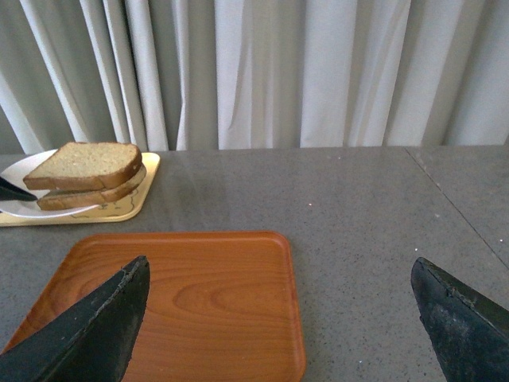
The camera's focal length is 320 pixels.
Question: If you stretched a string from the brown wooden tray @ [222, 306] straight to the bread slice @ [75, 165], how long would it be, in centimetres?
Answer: Just about 31.3 centimeters.

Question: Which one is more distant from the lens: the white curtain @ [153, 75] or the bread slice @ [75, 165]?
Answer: The white curtain is the more distant one.

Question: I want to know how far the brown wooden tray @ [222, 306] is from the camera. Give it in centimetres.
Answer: Roughly 36.7 centimeters.

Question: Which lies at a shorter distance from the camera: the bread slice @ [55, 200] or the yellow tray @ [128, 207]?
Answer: Closer: the bread slice

